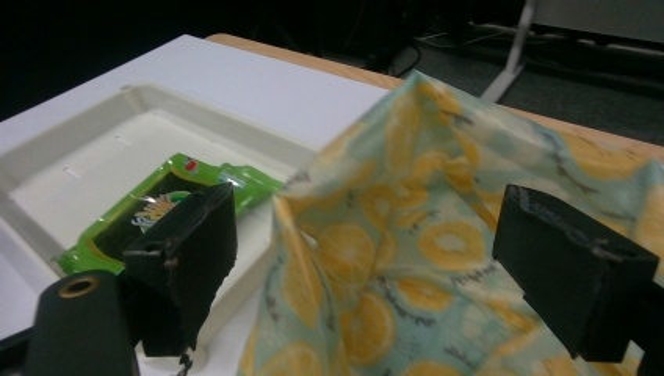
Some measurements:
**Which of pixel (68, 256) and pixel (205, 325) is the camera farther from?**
Pixel (68, 256)

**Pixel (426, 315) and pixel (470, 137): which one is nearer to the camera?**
Pixel (470, 137)

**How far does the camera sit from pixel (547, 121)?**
Roughly 40 cm

